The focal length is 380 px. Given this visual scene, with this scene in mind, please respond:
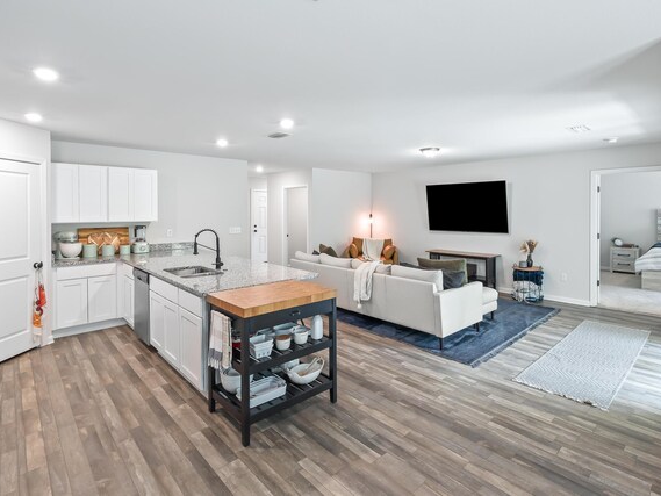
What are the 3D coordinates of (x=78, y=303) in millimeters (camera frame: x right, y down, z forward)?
(-2878, 637, 4384)

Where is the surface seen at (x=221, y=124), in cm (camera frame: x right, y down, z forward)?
(-112, -126, 394)

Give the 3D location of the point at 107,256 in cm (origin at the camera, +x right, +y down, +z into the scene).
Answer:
(-282, 10, 486)

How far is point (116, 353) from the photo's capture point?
12.8 ft

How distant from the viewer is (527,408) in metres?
2.85

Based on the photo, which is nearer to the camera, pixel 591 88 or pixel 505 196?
pixel 591 88

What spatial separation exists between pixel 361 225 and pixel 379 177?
3.84 ft

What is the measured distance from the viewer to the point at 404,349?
4.05 meters

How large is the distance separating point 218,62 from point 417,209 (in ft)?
20.2

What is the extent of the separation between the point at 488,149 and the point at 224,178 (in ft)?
13.4

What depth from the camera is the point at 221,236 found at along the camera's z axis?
6.25 m

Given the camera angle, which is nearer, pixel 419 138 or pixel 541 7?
pixel 541 7

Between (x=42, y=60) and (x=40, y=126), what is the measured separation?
198 centimetres

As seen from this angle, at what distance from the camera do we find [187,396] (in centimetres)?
301

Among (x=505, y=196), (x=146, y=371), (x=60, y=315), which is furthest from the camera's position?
(x=505, y=196)

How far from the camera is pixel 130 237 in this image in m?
5.28

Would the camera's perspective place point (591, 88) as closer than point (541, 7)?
No

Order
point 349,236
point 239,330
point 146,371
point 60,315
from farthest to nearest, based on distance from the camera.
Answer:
point 349,236 > point 60,315 > point 146,371 > point 239,330

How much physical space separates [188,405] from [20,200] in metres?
2.79

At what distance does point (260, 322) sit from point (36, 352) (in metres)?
3.02

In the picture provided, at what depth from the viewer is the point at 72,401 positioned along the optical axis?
9.61 feet

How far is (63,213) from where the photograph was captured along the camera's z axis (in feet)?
14.6

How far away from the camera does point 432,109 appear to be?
3.42 m
